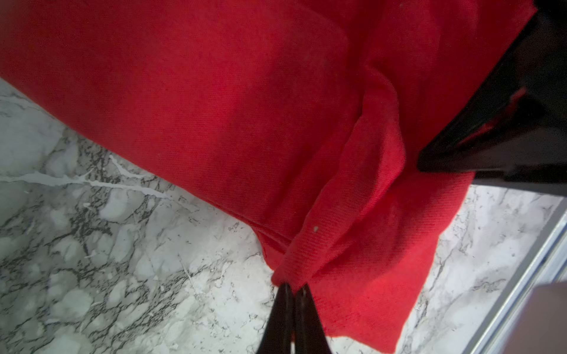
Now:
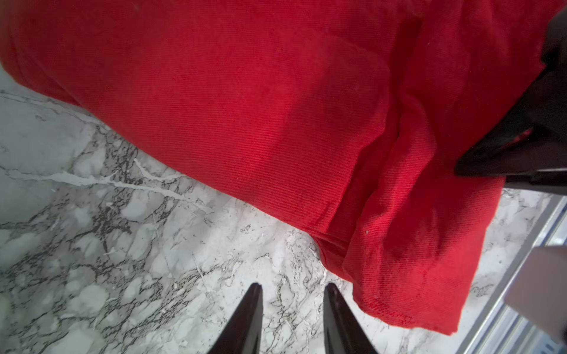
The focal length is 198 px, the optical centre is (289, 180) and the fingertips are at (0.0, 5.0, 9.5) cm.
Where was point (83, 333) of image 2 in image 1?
[70, 338]
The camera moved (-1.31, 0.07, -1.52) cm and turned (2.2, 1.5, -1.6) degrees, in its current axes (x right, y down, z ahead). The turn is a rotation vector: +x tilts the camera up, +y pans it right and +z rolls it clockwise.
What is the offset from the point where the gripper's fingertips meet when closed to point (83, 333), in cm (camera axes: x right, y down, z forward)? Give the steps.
Same point in image 1: (70, 338)
Lens distortion: small
Without the rotation = (70, 338) rotated by (-2.2, -1.5, 1.6) degrees = (46, 349)
Shift in x = 46 - 83 = -37 px
Pixels from centre = 46 - 289 = -243 px
Depth = (focal length * move right - pixels from centre * move ahead) / shift = (198 * (-1.31) - (-243) * (-1.52)) / (-37) = (-259.38 - 369.36) / (-37) = -628.74 / (-37) = 17.0 cm
Right of the camera ≈ -17.8 cm
Down from the camera ≈ 12.3 cm
From the fingertips = (right, down, depth) - fingertips = (-17.8, 12.3, 17.0) - (0.0, 5.0, 9.5) = (-17.8, 7.3, 7.5) cm
Would closing now pinch that exact spot? no
